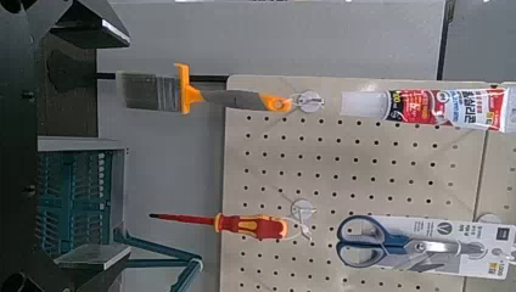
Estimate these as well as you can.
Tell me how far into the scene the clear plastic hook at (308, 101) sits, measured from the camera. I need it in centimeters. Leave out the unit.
41.1
